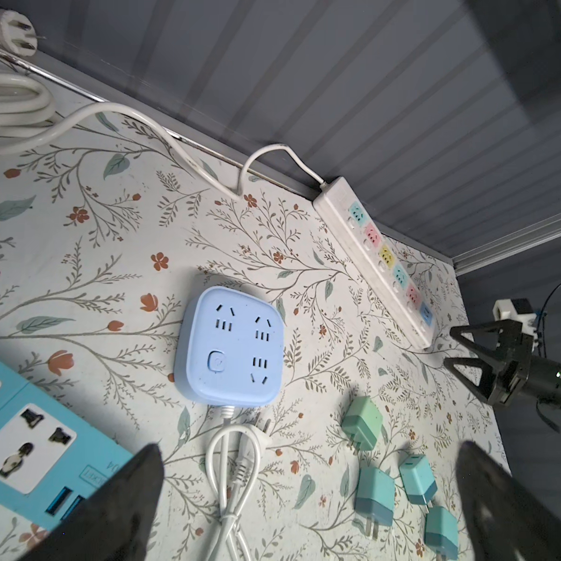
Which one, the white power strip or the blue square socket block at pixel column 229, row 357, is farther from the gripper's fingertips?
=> white power strip
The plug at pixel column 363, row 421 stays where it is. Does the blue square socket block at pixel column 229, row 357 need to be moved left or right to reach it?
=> right
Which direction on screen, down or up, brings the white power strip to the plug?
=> down
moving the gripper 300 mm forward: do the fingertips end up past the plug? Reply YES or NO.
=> YES
